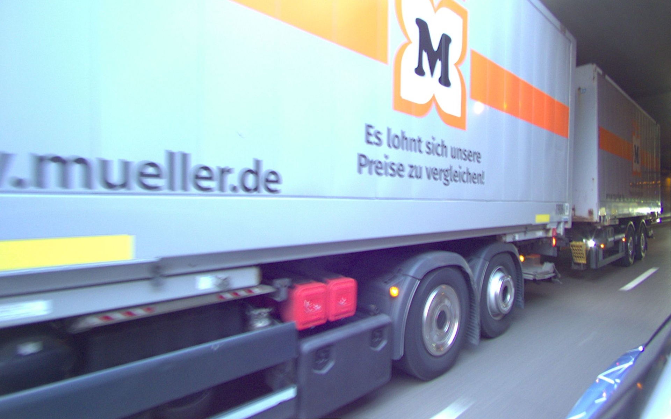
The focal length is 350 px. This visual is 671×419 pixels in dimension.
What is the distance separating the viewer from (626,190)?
7594 mm

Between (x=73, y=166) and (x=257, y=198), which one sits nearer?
(x=73, y=166)

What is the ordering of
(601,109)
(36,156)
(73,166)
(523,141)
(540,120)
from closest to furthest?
(36,156) < (73,166) < (523,141) < (540,120) < (601,109)

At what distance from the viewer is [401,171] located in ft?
7.87

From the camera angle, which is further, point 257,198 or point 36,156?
point 257,198

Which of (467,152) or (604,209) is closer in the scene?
(467,152)

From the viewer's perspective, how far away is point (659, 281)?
662 cm

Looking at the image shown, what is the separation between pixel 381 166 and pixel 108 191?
1.58 meters

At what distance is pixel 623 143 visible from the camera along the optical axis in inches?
291

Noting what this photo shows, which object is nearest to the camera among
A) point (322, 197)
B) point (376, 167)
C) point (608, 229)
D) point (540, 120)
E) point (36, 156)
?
point (36, 156)

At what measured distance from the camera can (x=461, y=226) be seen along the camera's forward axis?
122 inches

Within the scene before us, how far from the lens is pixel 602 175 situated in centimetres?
629

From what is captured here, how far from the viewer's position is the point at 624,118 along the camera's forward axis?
7526 millimetres

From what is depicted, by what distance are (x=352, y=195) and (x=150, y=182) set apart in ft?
3.82

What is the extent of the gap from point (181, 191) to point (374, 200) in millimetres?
1283

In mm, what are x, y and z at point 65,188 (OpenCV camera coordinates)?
(-970, -60, 1266)

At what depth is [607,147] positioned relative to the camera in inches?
259

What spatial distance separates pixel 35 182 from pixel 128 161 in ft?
0.97

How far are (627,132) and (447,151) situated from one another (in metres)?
7.63

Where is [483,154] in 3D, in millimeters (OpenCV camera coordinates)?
(1471, -477, 3337)

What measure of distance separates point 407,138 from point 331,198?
74 cm

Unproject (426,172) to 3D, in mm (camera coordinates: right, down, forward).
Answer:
(727, -241, 2634)

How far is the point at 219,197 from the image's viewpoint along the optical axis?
4.98 feet
